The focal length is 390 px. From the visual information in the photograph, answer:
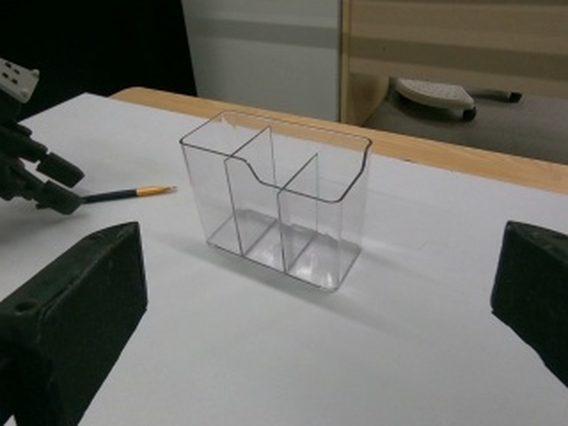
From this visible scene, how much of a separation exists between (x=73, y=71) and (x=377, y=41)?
111.0cm

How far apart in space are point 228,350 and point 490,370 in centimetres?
16.4

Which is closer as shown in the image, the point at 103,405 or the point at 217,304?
the point at 103,405

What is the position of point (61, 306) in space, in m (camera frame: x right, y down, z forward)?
(-0.036, 0.015, 0.062)

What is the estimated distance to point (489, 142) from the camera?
62.76 inches

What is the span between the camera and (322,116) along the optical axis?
162.5cm

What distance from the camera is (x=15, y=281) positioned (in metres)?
0.32

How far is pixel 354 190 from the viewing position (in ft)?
0.82

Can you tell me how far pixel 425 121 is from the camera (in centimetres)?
178.1

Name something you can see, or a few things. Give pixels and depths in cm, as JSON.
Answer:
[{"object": "pencil", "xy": [125, 192], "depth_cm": 40.2}, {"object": "organiser", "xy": [281, 201], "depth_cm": 25.6}]

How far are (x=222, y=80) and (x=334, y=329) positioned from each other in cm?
166.1

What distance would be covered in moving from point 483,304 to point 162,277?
0.24 m

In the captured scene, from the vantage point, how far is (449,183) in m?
0.39

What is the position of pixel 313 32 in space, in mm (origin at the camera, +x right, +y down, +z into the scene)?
(109, -672, 1434)

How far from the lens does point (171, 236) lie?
0.35 meters

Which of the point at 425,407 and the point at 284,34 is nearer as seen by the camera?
the point at 425,407

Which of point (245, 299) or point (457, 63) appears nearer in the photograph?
point (245, 299)

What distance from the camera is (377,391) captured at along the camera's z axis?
227 millimetres
